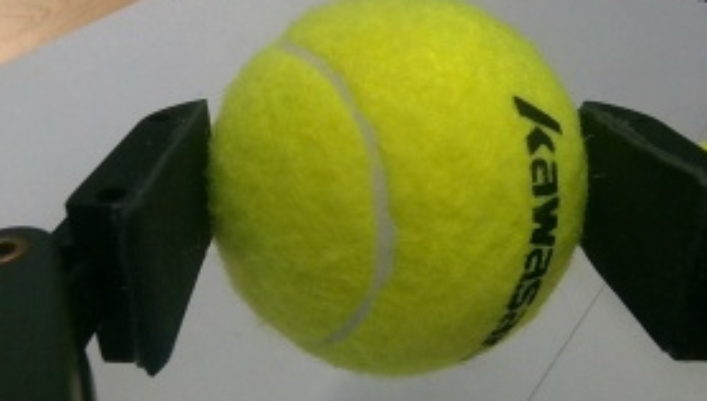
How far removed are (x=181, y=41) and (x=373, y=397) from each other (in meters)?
0.221

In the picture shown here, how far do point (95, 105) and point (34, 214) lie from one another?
6.8 cm

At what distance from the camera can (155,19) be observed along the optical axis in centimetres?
32.1

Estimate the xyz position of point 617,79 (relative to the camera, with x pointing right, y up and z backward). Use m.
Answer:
(0.164, 0.075, -0.338)

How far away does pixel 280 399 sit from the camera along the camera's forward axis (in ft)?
0.671

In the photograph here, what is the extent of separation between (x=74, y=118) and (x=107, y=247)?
0.763 feet

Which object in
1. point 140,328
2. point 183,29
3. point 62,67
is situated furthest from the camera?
point 183,29

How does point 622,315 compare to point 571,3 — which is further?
point 571,3

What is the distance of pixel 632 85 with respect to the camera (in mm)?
337

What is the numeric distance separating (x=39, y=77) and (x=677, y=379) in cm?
33.5

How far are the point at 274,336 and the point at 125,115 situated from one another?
0.140 metres

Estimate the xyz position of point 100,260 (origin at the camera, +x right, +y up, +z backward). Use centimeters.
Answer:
(-3.3, -0.8, -7.2)

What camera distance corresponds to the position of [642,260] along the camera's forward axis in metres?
0.085

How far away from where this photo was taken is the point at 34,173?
0.821 ft

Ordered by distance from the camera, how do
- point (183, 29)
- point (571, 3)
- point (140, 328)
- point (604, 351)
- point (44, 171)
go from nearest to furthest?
point (140, 328) < point (604, 351) < point (44, 171) < point (183, 29) < point (571, 3)

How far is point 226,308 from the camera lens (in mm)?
223

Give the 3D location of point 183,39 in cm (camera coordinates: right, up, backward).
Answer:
(-9.7, 9.2, -31.4)

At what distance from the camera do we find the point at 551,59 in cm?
34.1

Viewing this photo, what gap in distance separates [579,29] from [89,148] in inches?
12.16

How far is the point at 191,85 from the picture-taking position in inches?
11.52

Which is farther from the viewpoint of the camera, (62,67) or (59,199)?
(62,67)

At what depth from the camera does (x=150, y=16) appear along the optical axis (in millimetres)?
323

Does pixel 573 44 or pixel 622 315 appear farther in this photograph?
pixel 573 44
